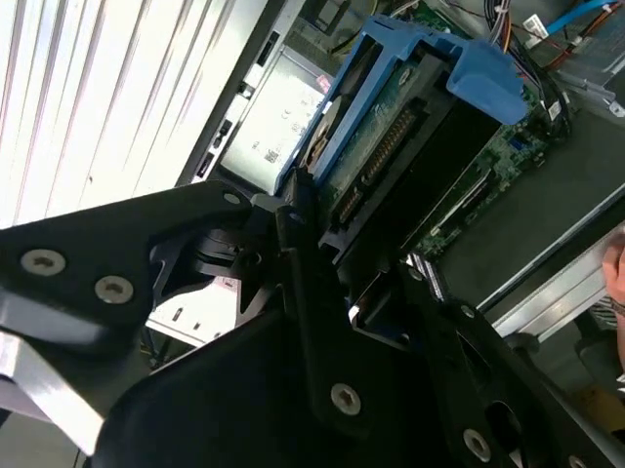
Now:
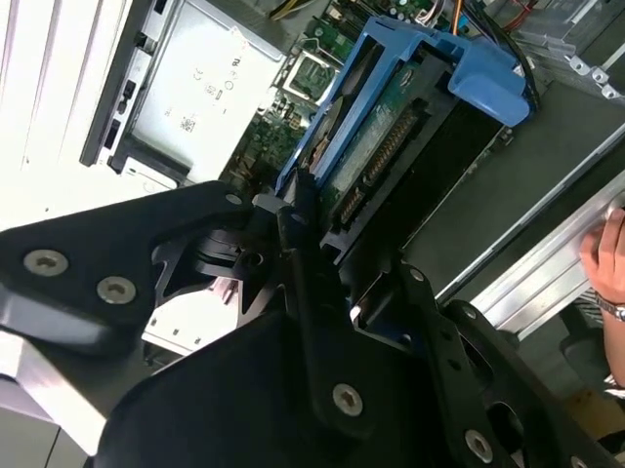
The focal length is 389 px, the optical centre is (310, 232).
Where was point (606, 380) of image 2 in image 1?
[619, 379]
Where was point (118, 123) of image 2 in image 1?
[212, 155]
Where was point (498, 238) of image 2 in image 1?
[538, 254]
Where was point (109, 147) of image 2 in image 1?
[201, 176]
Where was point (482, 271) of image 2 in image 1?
[523, 283]
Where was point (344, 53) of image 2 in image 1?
hidden
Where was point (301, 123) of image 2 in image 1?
hidden
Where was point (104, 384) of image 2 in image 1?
on the gripper
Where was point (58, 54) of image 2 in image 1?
[129, 83]
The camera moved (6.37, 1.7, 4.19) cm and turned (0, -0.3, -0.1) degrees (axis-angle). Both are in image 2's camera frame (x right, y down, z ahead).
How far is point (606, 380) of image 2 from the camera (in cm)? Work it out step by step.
Match in image 1: (619, 379)
Lens distortion: small
With the camera's turn undone = (619, 379) rotated by (0, 0.3, 0.1) degrees = (622, 380)
Shift in x = 622 - 606 = 16 px
Pixels from centre = 622 - 310 = 312 px
Depth = (focal length * move right - pixels from centre * move ahead) / shift = (389 * 6.37 - 312 * 4.19) / 16 = (2477.93 - 1307.28) / 16 = 1170.65 / 16 = 73.2 cm
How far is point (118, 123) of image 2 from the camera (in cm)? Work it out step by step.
Match in image 1: (212, 155)
Lens distortion: small
With the camera's turn undone = (212, 155) rotated by (0, 0.3, 0.1) degrees = (214, 155)
Shift in x = 214 - 118 = 96 px
Pixels from centre = 214 - 310 = -96 px
Depth = (focal length * move right - pixels from centre * move ahead) / shift = (389 * 6.37 - (-96) * 4.19) / 96 = (2477.93 - (-402.24)) / 96 = 2880.17 / 96 = 30.0 cm
